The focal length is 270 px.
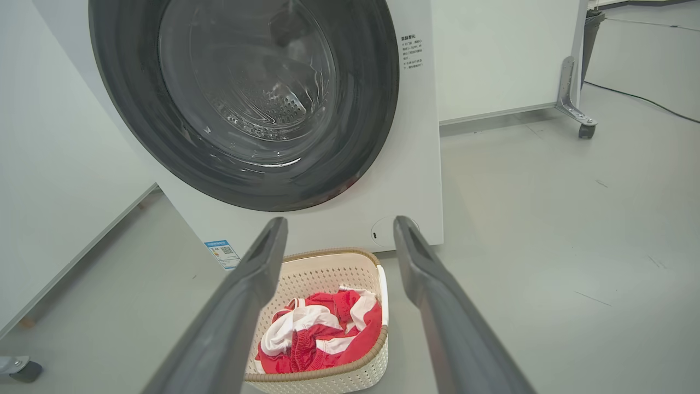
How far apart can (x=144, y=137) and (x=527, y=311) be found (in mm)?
797

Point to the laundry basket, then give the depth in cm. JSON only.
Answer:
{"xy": [322, 274], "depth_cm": 56.3}

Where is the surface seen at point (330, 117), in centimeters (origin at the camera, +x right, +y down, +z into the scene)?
(-3.8, -18.3, 47.8)

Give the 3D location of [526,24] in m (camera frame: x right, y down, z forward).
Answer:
(0.572, -0.640, 0.845)

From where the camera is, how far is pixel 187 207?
61.4 cm

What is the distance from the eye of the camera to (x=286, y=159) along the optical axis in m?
0.524

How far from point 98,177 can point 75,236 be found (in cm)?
25.3

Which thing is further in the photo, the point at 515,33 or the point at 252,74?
the point at 515,33

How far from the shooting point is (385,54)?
387 mm

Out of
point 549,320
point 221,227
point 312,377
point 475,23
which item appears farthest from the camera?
point 475,23

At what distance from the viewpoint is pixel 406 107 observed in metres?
0.454

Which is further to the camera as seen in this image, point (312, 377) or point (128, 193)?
point (128, 193)

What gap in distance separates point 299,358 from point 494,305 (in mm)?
386

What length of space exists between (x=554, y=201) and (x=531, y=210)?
7.2 centimetres

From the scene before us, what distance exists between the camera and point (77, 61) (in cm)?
42.4

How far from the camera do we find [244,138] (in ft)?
1.775

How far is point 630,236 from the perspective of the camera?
1.867 ft

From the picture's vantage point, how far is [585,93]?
3.810 ft
